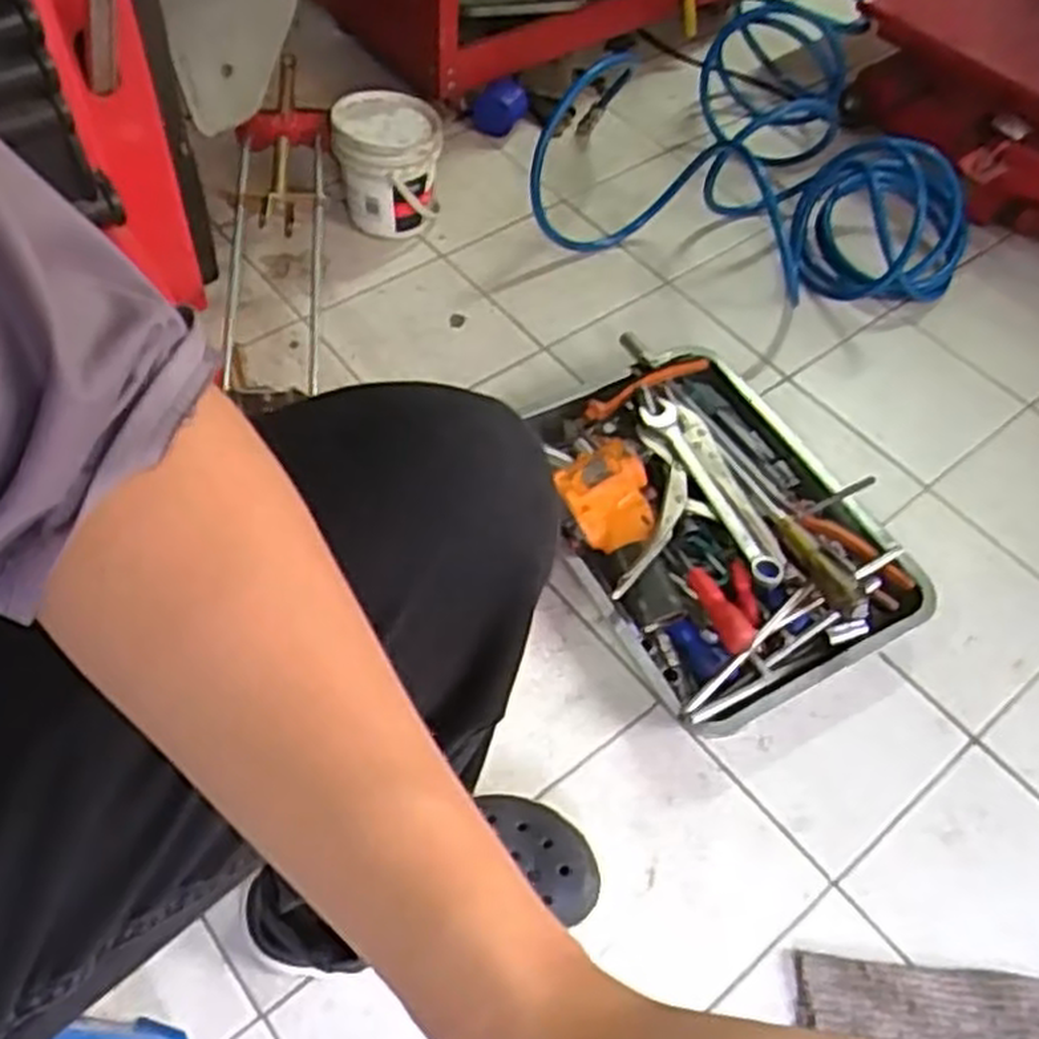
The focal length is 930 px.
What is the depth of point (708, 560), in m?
0.86
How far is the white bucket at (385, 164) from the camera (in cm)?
113.0
